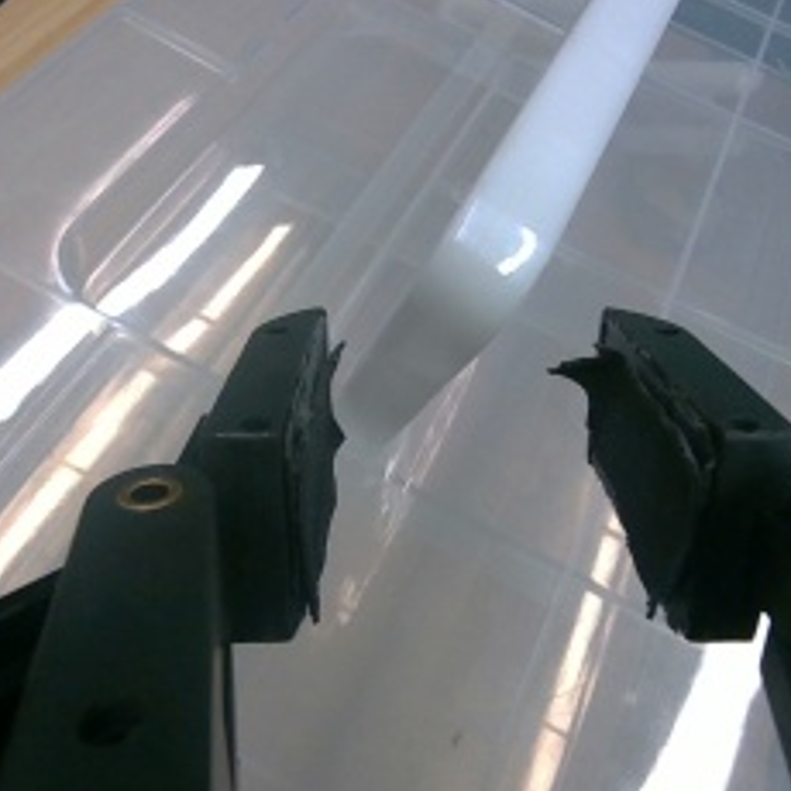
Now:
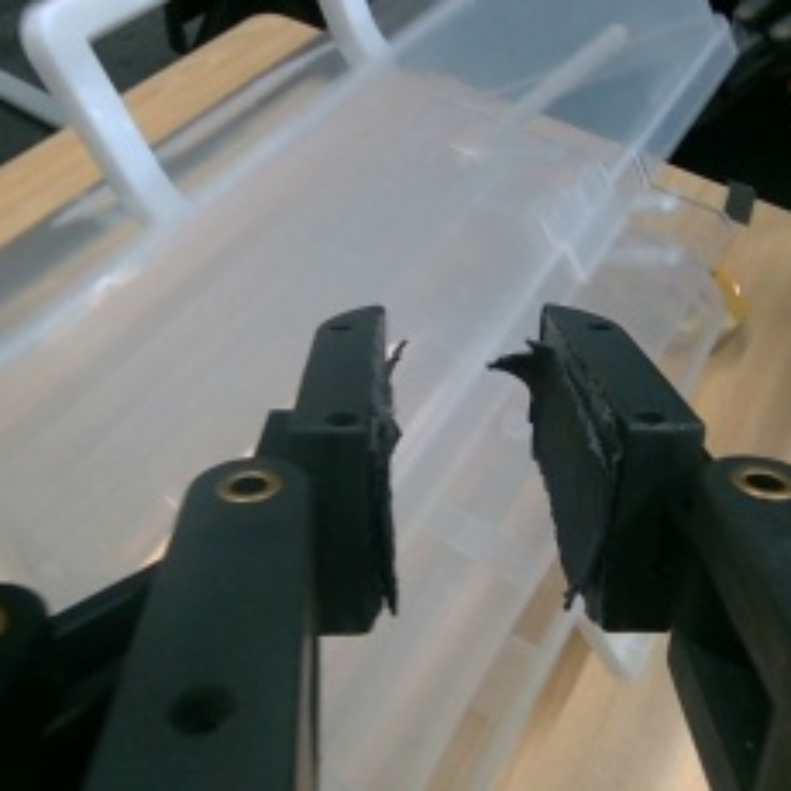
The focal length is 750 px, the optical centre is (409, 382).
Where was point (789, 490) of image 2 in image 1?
on the gripper
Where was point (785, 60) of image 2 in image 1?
out of view
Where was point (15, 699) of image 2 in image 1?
on the gripper
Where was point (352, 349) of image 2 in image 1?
on the gripper
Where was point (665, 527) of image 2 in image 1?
on the gripper
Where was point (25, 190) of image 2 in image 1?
out of view
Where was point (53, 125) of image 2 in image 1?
out of view
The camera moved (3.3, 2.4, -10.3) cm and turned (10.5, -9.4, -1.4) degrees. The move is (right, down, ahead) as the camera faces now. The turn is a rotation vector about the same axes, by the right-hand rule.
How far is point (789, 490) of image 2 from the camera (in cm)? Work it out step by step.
In image 1: it moves with the camera, so can't triangulate
Estimated depth ≈ 7.3 cm
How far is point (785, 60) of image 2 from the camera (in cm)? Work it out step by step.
In image 1: out of view, so can't triangulate
Estimated depth ≈ 30.2 cm
